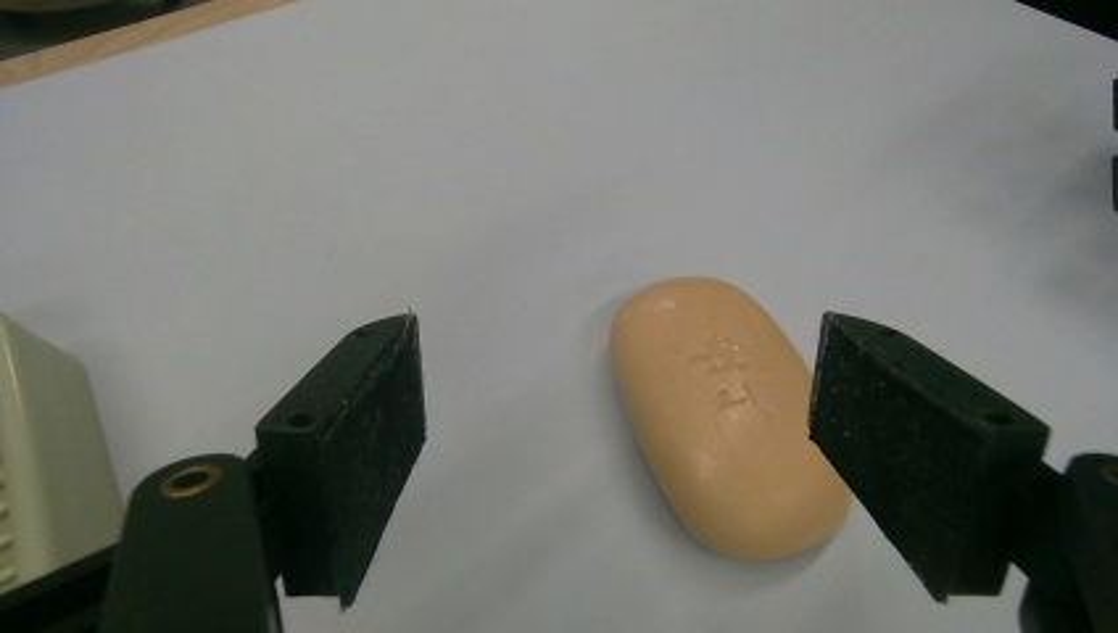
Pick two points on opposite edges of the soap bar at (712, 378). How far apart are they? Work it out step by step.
Actual size ≈ 8.7 cm
Edge pixels: (680, 281), (774, 558)
Size in the image = sqrt((774 - 680)^2 + (558 - 281)^2) = 293 px
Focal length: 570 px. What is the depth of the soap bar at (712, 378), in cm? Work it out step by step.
Distance from the camera = focal length * actual size / size in the image = 570 * 8.7 / 293 = 16.9 cm
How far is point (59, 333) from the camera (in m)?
0.202
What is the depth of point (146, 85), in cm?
28.6
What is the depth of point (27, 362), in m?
0.164
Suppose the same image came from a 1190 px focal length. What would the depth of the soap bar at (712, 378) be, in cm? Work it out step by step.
Distance from the camera = focal length * actual size / size in the image = 1190 * 8.7 / 293 = 35.3 cm
